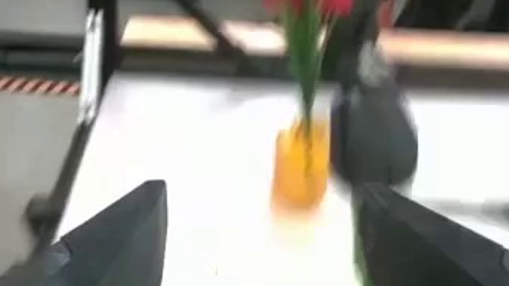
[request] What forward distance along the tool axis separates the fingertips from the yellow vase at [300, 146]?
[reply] 38.3 cm
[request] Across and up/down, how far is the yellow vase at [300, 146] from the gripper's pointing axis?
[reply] 7.4 cm right / 16.2 cm down
